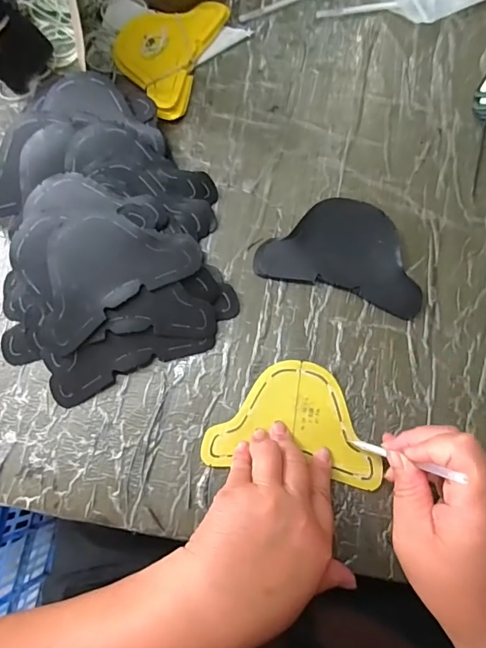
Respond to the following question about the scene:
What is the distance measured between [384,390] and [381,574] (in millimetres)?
133

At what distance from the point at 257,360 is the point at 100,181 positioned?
0.20 metres

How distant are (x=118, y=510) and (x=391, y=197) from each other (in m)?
0.35

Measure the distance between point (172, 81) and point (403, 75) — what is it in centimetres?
22.4

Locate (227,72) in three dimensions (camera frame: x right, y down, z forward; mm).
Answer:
(-16, -249, 447)

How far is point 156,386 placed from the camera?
1.189ft

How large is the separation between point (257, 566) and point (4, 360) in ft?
0.86

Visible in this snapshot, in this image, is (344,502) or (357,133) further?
(357,133)

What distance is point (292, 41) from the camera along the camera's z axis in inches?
17.83

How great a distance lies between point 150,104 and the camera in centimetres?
41.5

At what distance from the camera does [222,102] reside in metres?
0.44

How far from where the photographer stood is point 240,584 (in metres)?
0.25

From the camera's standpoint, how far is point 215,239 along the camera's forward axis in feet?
1.31

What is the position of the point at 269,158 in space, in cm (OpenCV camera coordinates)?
(2.5, -15.4, 42.0)

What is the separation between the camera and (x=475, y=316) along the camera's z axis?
369mm

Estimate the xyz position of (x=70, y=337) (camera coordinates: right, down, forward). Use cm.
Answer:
(-13.6, 1.1, 35.0)

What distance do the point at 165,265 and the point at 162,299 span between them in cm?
2.8

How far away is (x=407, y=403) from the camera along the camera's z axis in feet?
1.15

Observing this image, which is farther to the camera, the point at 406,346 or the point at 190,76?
the point at 190,76

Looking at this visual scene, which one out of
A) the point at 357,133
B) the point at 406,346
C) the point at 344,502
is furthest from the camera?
the point at 357,133

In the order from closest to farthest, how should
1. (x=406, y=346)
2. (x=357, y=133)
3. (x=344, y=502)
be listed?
1. (x=344, y=502)
2. (x=406, y=346)
3. (x=357, y=133)

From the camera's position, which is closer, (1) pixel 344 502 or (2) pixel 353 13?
(1) pixel 344 502

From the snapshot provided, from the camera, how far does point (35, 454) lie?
34.8 cm
